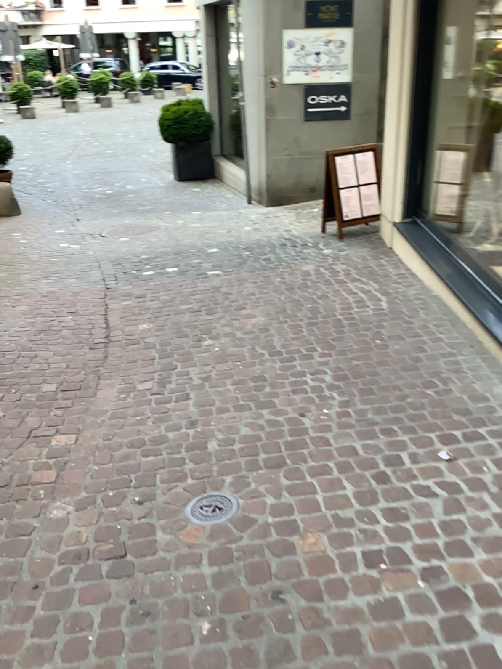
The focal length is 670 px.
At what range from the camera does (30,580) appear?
2.22 meters

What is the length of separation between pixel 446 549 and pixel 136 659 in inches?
41.1

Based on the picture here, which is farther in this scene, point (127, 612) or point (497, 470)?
point (497, 470)

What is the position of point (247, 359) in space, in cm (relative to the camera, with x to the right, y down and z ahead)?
(-2, 15, 385)

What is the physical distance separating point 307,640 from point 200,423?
142 centimetres

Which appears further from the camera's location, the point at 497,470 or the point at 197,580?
the point at 497,470

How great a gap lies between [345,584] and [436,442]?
96 cm

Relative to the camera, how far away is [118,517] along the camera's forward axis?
8.27ft

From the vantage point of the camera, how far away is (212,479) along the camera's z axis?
2.73m

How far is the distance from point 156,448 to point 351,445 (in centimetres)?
86

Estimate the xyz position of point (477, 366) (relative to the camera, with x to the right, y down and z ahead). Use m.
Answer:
(1.21, 0.17, 3.53)

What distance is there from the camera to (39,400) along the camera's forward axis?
350cm

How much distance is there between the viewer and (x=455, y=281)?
435 cm

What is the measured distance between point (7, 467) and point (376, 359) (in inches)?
77.7

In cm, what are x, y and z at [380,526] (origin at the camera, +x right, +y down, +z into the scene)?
(46, 68, 236)

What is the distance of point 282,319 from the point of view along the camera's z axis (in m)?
4.47

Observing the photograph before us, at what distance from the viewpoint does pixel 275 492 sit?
2.61 m

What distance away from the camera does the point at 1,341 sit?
4.36 meters

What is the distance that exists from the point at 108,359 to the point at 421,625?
255cm

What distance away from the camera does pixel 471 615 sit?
1.95 metres
